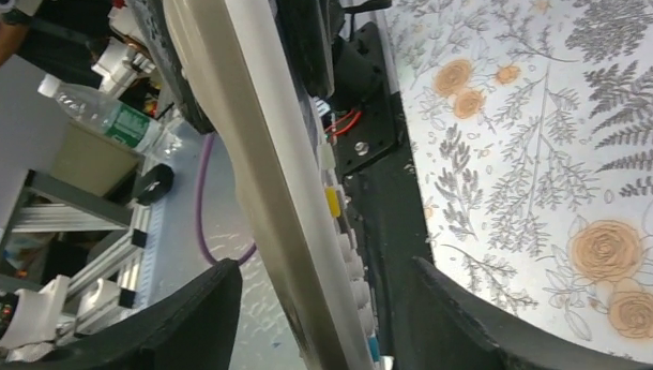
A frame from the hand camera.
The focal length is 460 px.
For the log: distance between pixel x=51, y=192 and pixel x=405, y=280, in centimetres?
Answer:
around 204.3 cm
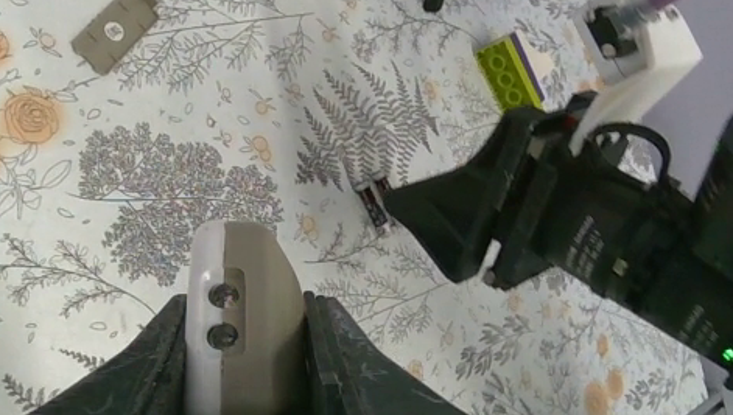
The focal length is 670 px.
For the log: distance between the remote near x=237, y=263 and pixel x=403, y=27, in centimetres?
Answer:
around 45.1 cm
